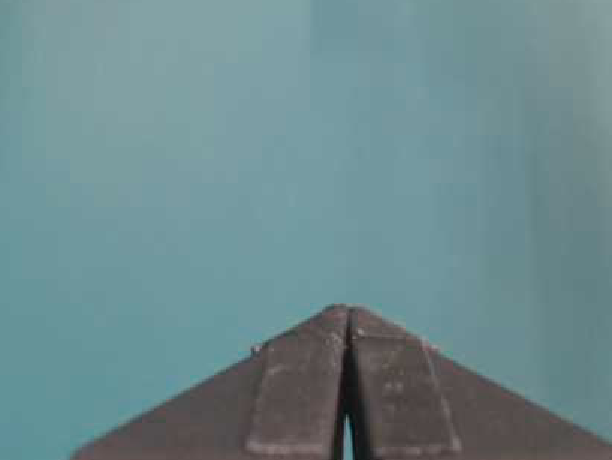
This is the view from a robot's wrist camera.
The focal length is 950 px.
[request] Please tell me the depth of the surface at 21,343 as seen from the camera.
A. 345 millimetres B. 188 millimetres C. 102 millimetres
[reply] A
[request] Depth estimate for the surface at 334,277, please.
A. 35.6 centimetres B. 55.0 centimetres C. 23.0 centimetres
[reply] A
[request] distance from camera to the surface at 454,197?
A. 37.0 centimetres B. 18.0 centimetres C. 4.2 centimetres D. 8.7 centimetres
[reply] A
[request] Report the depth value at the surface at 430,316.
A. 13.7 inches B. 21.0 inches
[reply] A
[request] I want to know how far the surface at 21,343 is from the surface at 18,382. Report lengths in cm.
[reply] 1.5 centimetres.
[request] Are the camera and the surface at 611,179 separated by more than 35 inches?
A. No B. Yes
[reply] A
